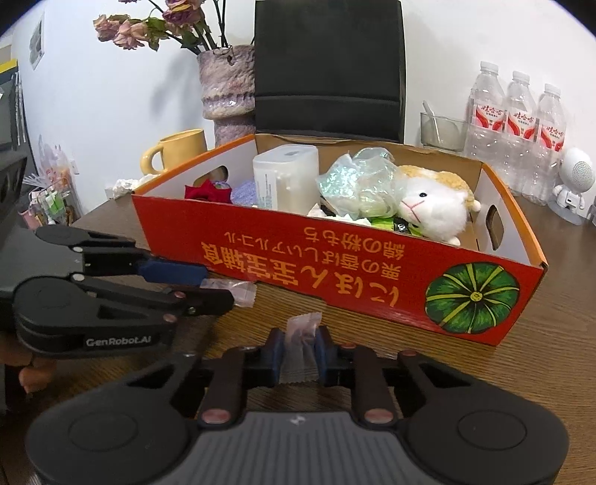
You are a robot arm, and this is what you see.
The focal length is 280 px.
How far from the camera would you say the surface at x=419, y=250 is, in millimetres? Roughly 140 mm from the viewpoint.
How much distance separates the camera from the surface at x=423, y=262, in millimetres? 143 mm.
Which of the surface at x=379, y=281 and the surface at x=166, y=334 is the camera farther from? It's the surface at x=379, y=281.
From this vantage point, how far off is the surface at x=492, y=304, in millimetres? 138 mm from the camera.
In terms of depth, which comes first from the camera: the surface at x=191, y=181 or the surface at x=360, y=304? The surface at x=360, y=304, it seems.
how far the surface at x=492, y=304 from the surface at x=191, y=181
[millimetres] About 313 mm, straight-line.
